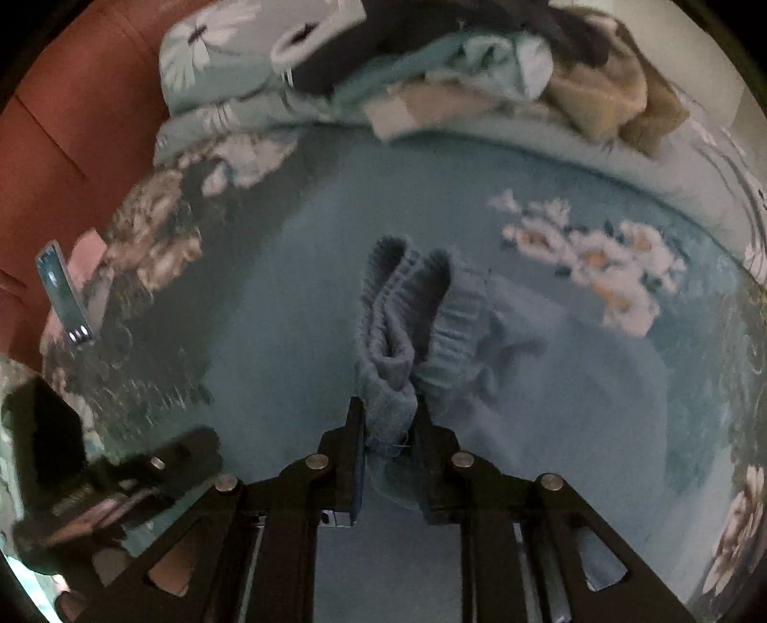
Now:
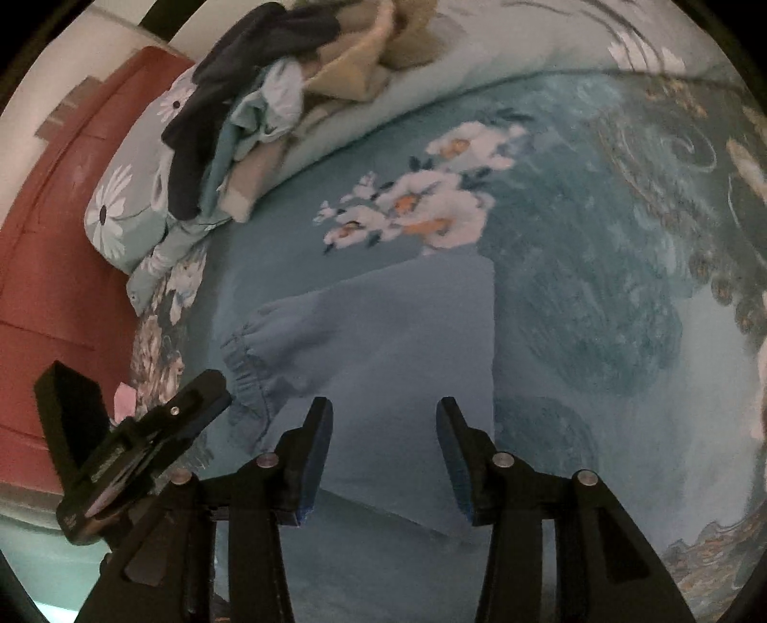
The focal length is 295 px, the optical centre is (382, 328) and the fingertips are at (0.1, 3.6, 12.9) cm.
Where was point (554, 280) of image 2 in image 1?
[674, 399]
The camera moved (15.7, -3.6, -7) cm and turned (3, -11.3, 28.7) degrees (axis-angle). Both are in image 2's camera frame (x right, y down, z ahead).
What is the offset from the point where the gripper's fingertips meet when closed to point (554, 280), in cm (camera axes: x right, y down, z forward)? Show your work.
Same point in image 1: (674, 399)
Lens distortion: too large to triangulate
Estimated depth: about 16.5 cm
Right of the camera: about 11.1 cm
Down from the camera: about -3.1 cm
From the fingertips = (right, down, depth) - fingertips = (11.1, -3.1, 16.5) - (0.1, 3.6, 12.9) = (11.0, -6.7, 3.6) cm
Between the fingers? no
